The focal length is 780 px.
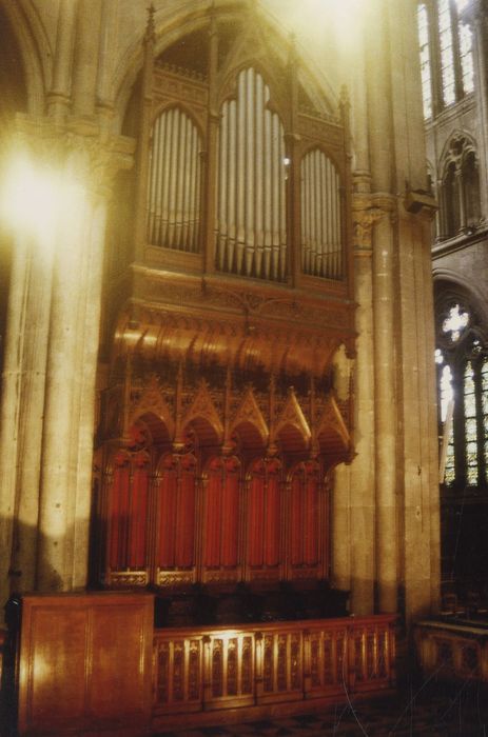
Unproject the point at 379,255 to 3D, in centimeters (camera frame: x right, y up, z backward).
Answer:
(210, 175, -1201)

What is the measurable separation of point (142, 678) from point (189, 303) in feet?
14.9

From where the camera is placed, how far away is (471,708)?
28.4 feet

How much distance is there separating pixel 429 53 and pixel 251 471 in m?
21.1

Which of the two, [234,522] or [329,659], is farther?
[234,522]

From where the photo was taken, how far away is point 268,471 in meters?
11.5

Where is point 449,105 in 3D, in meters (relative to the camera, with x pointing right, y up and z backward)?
(6.84, 8.76, -25.94)

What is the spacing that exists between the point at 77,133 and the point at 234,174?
2174 mm

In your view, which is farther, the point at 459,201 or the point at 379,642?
the point at 459,201

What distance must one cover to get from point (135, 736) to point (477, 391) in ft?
64.1

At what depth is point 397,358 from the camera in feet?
38.2

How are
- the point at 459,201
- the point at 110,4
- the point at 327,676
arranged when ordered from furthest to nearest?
1. the point at 459,201
2. the point at 110,4
3. the point at 327,676

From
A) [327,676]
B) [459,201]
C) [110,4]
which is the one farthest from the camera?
[459,201]

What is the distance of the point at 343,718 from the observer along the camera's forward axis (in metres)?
8.16

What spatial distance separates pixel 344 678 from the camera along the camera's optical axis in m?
8.84

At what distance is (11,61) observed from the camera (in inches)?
421

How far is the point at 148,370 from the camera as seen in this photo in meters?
10.0

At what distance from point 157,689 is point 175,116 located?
7.12 metres

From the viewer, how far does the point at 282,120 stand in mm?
11234

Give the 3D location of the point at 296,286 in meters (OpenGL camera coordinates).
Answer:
(0.71, 1.10, -10.53)

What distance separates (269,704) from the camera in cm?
824

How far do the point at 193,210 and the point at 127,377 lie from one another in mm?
2463

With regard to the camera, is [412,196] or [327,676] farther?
[412,196]
